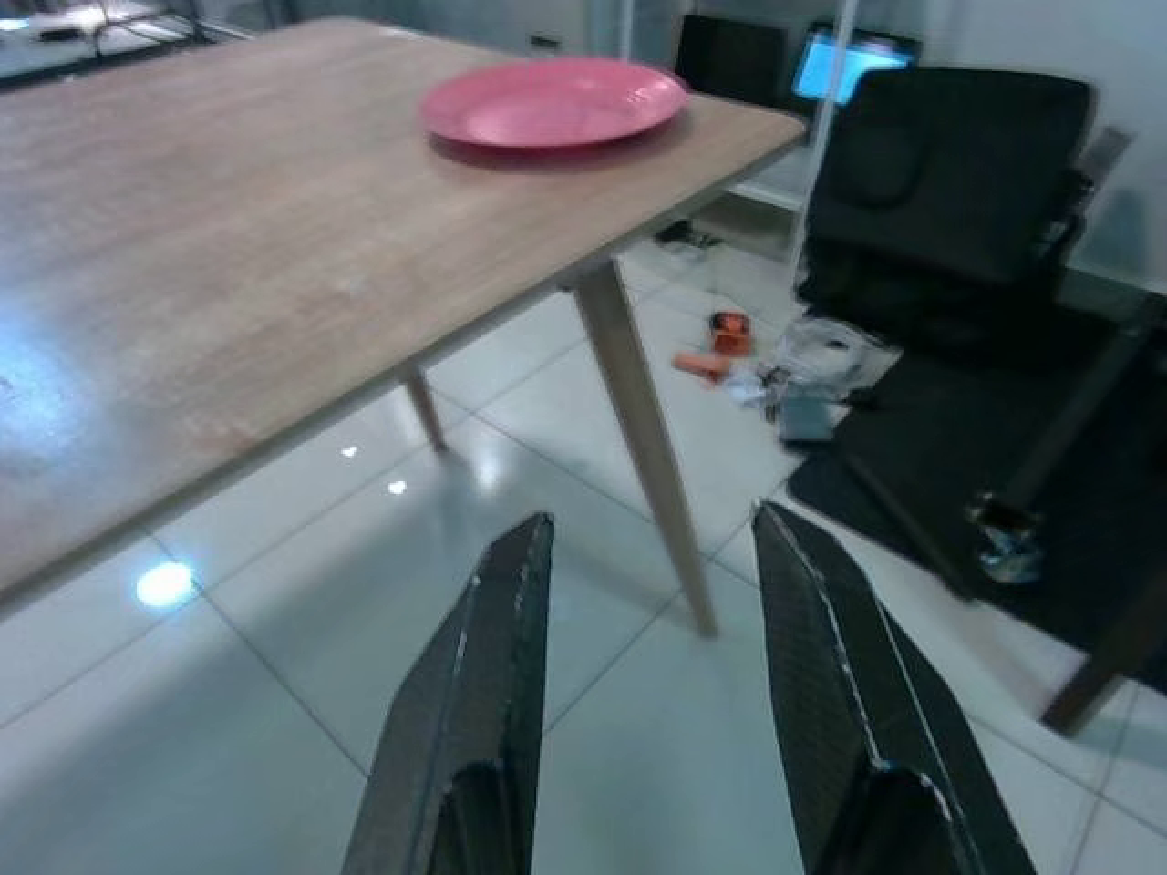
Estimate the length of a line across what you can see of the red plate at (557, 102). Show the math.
Actual size ≈ 21.9 cm
Edges: (421, 112), (687, 94)
Size in pixels = √((687 - 421)² + (112 - 94)²) = 267 px
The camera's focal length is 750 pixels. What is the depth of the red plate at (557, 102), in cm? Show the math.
Distance from the camera = focal length × actual size / size in pixels = 750 × 21.9 / 267 = 61.5 cm
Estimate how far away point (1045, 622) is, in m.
0.97
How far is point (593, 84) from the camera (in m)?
0.63
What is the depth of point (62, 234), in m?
0.48
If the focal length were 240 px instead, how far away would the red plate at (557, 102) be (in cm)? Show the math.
Distance from the camera = focal length × actual size / size in pixels = 240 × 21.9 / 267 = 19.7 cm
